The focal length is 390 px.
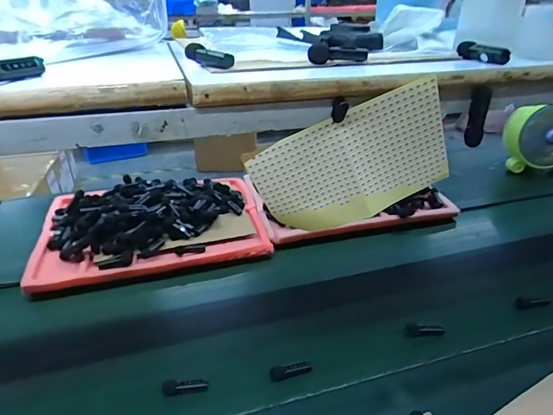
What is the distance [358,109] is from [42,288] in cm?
69.0

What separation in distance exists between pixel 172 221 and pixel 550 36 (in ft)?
2.398

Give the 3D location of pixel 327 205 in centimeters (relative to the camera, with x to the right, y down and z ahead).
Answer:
(5.6, -0.2, 42.7)

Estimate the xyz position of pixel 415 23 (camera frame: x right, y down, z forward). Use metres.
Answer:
(0.177, -0.234, 0.500)

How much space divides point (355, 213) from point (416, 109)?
124mm

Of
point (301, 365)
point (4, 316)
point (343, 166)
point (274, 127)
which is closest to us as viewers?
point (274, 127)

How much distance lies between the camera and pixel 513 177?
1212 millimetres

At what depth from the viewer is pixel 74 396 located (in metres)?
0.649

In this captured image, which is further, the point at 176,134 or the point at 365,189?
the point at 365,189

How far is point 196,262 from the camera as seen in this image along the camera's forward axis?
83.0 centimetres

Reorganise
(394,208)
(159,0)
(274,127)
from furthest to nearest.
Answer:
1. (394,208)
2. (159,0)
3. (274,127)

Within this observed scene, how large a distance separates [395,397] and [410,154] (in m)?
0.358

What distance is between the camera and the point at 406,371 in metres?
0.600

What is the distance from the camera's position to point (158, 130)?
33.6 cm

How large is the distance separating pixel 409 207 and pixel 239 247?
17.47 inches

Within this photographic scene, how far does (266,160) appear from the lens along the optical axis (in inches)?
15.34

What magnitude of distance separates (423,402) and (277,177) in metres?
0.391

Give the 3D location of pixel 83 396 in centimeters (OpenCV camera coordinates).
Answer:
(-31.8, 31.0, 64.9)

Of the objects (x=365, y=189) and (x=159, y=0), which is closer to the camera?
(x=365, y=189)

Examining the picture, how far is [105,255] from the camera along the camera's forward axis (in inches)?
32.42

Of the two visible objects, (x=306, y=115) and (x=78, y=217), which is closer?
(x=306, y=115)

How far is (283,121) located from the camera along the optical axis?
0.368 meters

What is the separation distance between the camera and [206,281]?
2.904 ft
